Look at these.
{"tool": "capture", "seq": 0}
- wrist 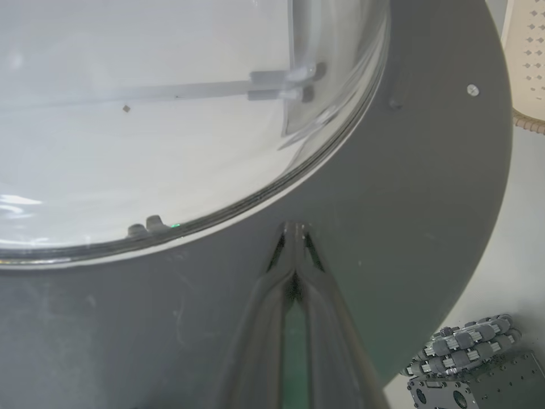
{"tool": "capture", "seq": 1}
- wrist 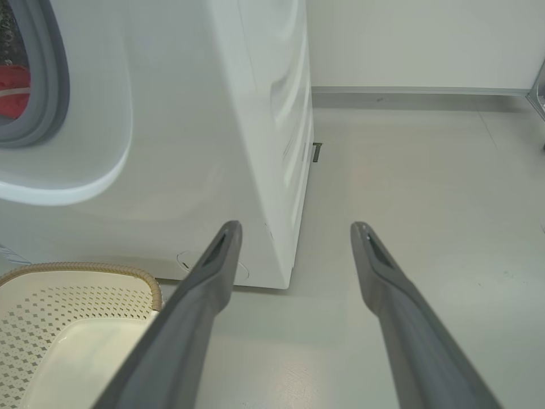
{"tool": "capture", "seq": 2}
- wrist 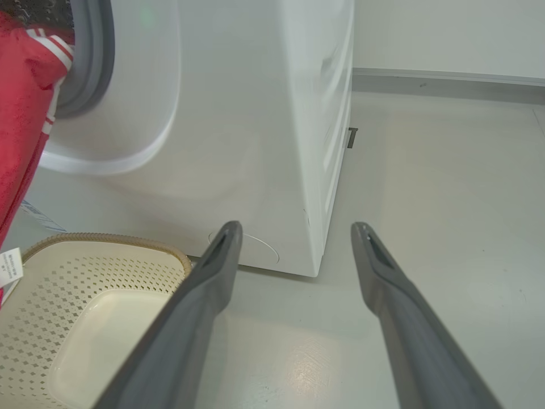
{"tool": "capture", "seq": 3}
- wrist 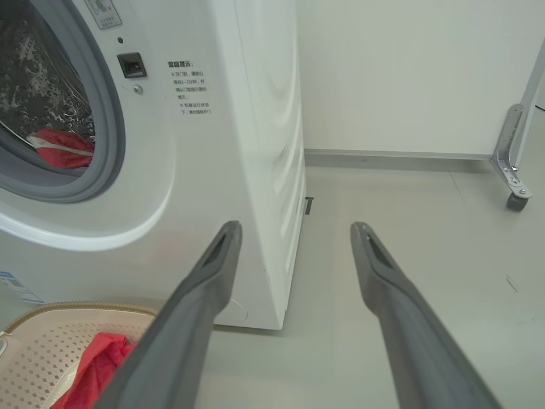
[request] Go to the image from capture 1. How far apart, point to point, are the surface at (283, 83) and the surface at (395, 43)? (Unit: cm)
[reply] 46.8 centimetres.
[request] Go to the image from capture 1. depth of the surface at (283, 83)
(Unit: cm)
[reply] 33.2 centimetres.
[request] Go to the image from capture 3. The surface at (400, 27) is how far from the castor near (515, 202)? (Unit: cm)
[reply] 51.7 centimetres.
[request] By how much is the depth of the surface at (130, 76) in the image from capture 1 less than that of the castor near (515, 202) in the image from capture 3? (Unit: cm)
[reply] 46.6 centimetres.
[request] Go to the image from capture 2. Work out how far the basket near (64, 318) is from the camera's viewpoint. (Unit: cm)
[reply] 43.5 centimetres.
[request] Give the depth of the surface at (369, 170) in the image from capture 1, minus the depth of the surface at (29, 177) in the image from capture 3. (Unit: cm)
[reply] 22.5 centimetres.
